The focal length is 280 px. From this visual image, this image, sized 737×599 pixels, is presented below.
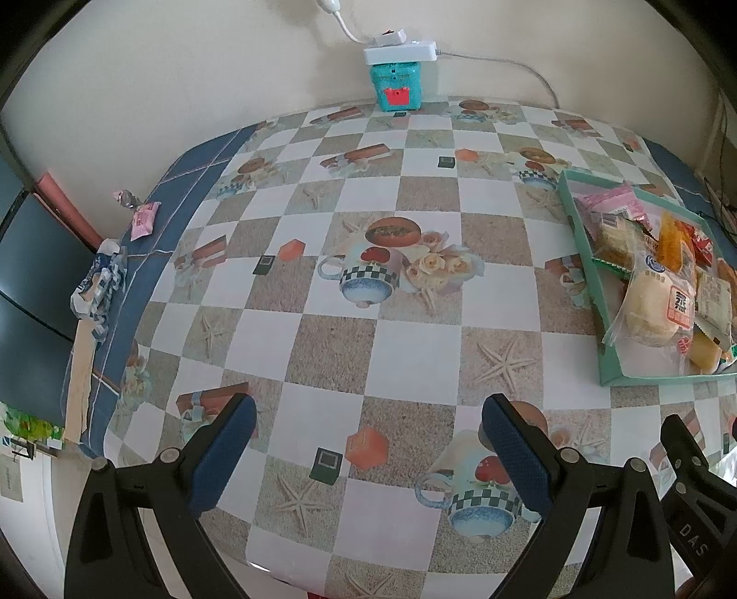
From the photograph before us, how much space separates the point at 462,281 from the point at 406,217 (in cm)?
9.1

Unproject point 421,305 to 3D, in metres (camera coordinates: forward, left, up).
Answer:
(0.225, -0.044, 0.009)

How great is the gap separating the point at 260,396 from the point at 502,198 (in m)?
0.304

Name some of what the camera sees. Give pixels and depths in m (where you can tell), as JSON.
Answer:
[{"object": "pink candy", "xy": [145, 221], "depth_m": 0.371}, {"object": "white power strip", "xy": [400, 54]}]

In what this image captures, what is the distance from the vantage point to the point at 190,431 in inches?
8.34

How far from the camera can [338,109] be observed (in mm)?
432

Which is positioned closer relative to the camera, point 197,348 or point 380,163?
point 197,348

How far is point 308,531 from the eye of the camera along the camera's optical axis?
158 millimetres

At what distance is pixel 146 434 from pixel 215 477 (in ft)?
0.845

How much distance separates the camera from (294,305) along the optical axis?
24.9 cm

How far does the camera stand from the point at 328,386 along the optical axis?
21.0 cm

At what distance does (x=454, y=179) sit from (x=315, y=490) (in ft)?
1.084

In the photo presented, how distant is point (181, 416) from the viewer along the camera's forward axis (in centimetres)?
22.0

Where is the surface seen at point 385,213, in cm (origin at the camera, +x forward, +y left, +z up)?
(27.8, -1.8, 10.6)

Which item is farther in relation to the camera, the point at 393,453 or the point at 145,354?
the point at 145,354

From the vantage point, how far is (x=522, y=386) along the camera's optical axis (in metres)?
0.180

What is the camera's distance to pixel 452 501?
0.153 metres

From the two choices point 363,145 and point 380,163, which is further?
point 363,145
